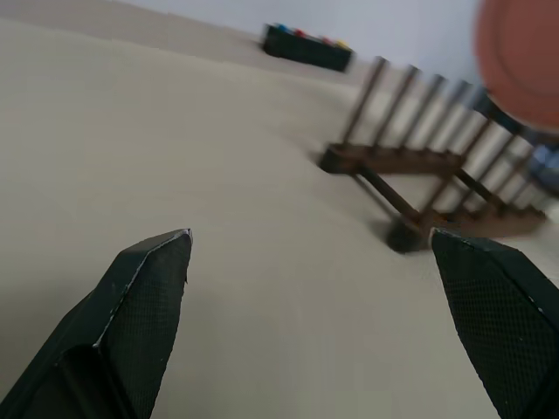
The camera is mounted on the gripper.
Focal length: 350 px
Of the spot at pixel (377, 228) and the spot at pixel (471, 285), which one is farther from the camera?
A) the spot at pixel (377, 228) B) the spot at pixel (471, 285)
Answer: A) the spot at pixel (377, 228)
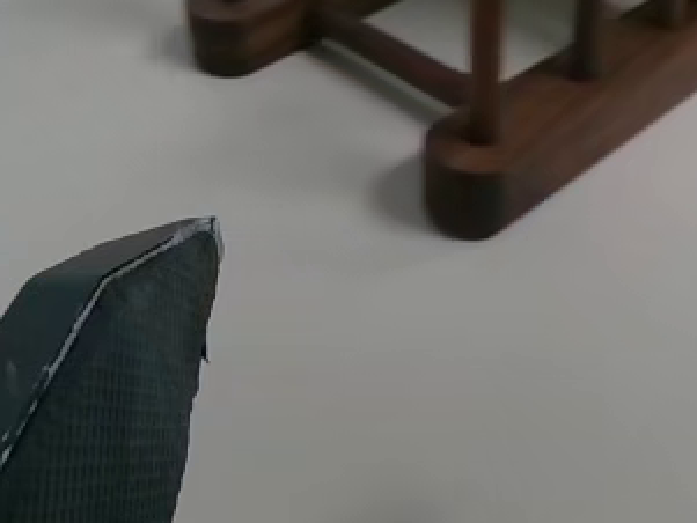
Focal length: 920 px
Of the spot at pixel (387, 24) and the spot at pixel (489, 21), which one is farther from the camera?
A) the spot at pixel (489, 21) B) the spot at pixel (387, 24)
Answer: B) the spot at pixel (387, 24)
